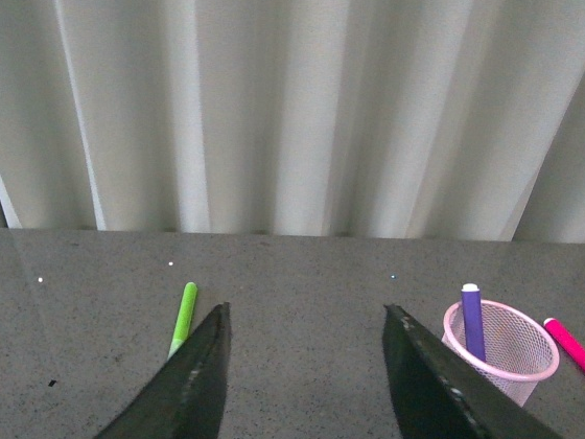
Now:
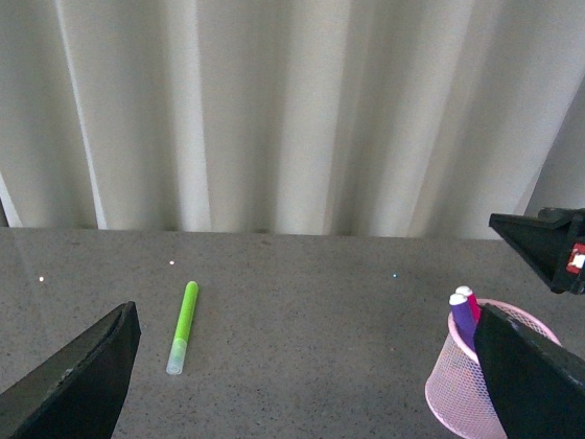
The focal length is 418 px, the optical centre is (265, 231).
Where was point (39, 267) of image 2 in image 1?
[38, 267]
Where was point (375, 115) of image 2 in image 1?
[374, 116]
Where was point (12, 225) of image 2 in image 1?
[11, 226]
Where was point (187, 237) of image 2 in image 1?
[186, 238]
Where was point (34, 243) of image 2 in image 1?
[34, 243]
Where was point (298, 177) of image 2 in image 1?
[296, 178]
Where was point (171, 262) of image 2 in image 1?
[170, 263]
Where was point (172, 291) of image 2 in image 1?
[171, 291]
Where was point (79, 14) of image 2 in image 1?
[79, 15]
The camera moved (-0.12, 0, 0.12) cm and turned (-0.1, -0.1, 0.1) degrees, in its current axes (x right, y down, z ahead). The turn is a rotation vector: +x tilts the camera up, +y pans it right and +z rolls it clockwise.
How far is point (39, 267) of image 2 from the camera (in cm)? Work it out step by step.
In image 1: (38, 267)
Lens distortion: small
Corrected for the turn = (38, 267) rotated by (0.1, 0.1, -0.1) degrees = (39, 267)
Shift in x = 39 - 39 = 0 px, too small to triangulate
Estimated depth ~ 55.8 cm
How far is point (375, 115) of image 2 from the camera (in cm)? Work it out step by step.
In image 1: (374, 116)
Lens distortion: small
Corrected for the turn = (374, 116) rotated by (0.1, 0.1, -0.1) degrees = (375, 115)
Shift in x = 375 - 375 = 0 px, too small to triangulate
Estimated depth ~ 59.5 cm
